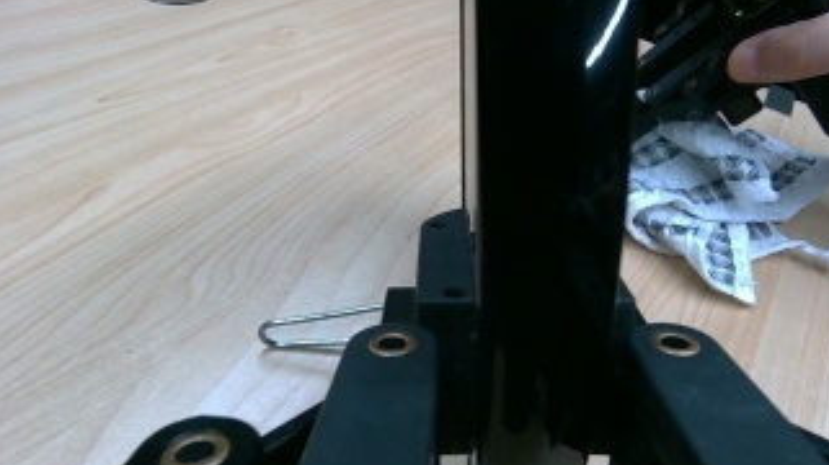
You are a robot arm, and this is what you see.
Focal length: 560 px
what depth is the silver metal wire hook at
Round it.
21 centimetres
